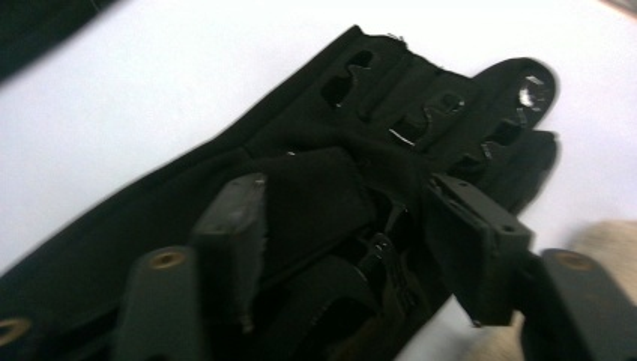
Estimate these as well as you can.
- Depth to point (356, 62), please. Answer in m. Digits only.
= 0.12
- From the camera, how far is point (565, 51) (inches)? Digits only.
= 6
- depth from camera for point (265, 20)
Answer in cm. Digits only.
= 15
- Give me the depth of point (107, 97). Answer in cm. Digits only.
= 13
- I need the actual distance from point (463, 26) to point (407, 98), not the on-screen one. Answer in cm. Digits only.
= 8
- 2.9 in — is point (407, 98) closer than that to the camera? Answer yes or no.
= no
